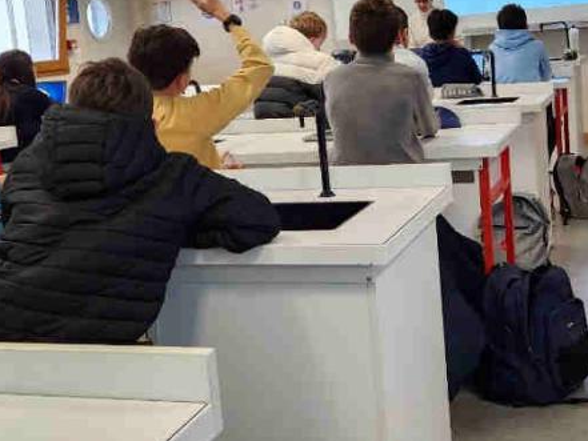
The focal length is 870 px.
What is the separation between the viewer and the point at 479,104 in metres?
3.81

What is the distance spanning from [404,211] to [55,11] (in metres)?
7.36

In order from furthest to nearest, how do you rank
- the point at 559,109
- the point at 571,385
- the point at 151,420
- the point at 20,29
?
the point at 20,29
the point at 559,109
the point at 571,385
the point at 151,420

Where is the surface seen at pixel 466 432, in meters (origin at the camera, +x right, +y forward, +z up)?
(0.50, 2.53, -0.61)

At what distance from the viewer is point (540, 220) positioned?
377 centimetres

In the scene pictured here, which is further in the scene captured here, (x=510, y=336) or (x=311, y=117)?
(x=311, y=117)

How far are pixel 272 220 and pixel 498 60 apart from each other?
382cm

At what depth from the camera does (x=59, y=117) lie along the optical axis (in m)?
1.50

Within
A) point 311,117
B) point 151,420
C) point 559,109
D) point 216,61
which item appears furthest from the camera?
point 216,61

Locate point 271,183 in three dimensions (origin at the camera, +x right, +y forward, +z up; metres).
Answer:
(-0.05, 2.16, 0.09)

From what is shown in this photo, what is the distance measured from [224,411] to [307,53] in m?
2.84

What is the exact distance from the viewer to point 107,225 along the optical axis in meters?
1.46

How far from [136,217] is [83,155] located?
0.13m

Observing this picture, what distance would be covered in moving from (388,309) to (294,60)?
2813 millimetres

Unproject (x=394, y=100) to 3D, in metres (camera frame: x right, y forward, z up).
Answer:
(0.32, 2.71, 0.38)

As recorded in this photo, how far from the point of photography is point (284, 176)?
85.2 inches

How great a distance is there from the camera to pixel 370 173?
2.06 metres

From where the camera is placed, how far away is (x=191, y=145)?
99.7 inches

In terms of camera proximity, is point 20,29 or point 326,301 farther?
point 20,29

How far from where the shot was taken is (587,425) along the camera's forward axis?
2496mm

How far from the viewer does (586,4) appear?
7.68 metres

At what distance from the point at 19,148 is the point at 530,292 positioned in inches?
114
